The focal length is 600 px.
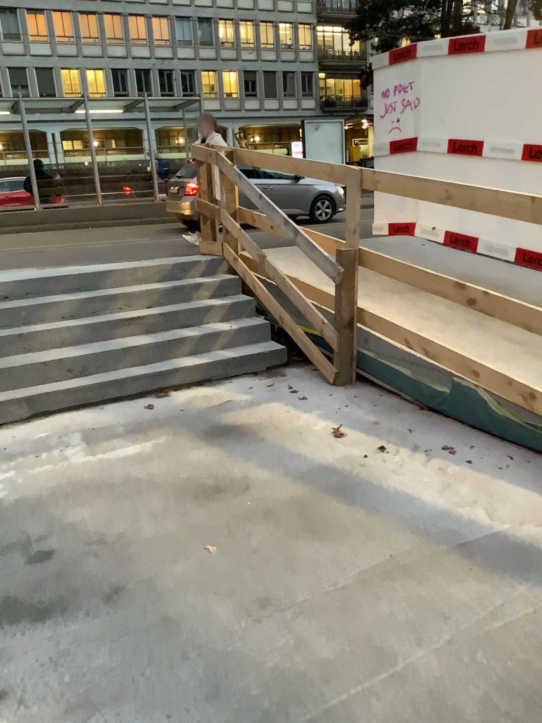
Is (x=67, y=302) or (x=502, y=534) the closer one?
(x=502, y=534)

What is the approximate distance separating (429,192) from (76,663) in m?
2.83

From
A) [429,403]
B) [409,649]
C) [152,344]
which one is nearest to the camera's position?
[409,649]

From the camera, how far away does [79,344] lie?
185 inches

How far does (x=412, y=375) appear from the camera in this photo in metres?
3.91

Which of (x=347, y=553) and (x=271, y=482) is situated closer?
(x=347, y=553)

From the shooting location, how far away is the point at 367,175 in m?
3.86

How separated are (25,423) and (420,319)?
2867mm

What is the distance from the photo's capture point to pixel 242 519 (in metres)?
2.70

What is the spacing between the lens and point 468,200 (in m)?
3.11

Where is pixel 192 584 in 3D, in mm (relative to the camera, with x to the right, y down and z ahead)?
(-293, 870, 2258)

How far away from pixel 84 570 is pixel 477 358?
2364mm

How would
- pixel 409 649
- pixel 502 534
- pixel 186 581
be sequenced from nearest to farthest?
pixel 409 649, pixel 186 581, pixel 502 534

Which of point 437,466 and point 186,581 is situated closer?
point 186,581

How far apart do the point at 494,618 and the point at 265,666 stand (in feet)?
2.50

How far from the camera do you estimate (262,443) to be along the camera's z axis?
358cm

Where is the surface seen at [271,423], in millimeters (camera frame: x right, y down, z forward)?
(8, 453, 3875)

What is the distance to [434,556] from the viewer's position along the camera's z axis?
7.61 ft

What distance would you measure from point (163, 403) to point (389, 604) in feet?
8.55

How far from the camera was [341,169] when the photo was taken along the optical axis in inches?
162

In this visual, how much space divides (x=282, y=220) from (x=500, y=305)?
2.02 m

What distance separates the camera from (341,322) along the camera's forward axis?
4289 millimetres

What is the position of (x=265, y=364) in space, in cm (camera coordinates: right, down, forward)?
(-4, 9, 488)
